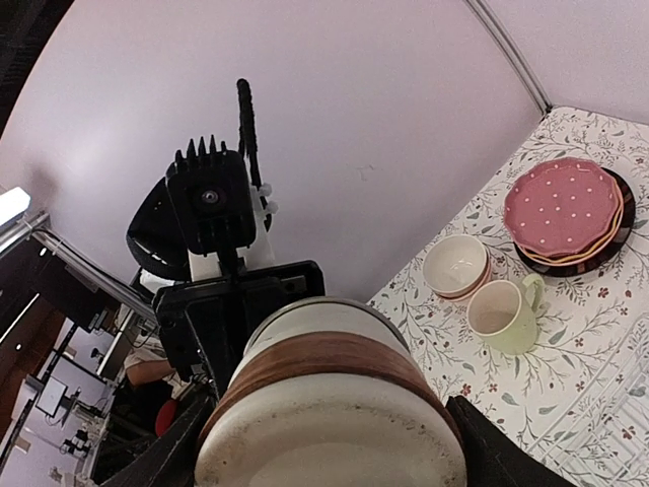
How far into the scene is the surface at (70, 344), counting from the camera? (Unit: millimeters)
Maybe 2997 mm.

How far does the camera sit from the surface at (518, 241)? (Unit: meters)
Maybe 0.472 m.

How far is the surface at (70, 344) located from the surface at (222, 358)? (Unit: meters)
It's about 4.136 m.

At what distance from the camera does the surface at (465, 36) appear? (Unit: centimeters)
It's roughly 62.1 cm from the lens.

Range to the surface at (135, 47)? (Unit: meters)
That's 0.523 m.

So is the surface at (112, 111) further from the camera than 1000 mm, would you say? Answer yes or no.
No.

